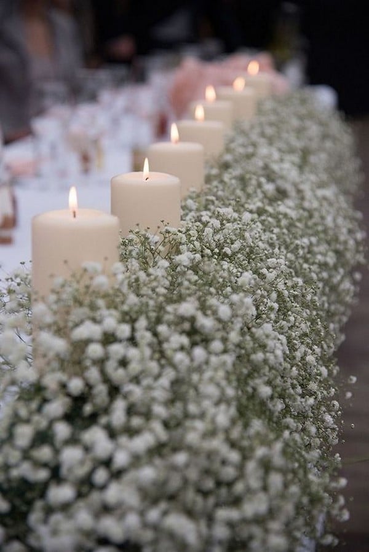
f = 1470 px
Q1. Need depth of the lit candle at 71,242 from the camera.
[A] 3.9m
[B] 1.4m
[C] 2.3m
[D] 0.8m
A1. [B] 1.4m

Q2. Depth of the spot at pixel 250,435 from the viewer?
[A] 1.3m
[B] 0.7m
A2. [A] 1.3m

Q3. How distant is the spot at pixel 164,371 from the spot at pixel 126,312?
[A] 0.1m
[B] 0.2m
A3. [A] 0.1m

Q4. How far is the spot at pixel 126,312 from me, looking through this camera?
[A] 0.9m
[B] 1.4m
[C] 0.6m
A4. [B] 1.4m

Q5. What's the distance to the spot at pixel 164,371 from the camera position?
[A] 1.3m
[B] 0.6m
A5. [A] 1.3m

